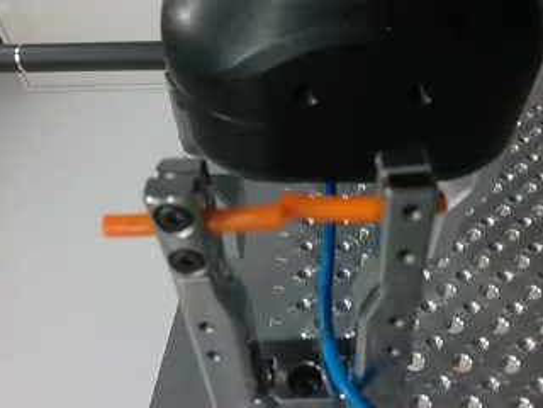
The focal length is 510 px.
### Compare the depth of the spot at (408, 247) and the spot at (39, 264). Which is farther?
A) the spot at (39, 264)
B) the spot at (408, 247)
A) the spot at (39, 264)

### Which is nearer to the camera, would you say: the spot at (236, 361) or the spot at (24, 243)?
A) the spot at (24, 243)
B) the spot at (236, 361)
B) the spot at (236, 361)

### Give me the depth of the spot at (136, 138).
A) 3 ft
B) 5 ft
B) 5 ft

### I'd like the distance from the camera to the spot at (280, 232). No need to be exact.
1 ft

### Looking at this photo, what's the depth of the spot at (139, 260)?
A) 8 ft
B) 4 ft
B) 4 ft

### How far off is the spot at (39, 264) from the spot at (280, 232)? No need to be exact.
4 ft

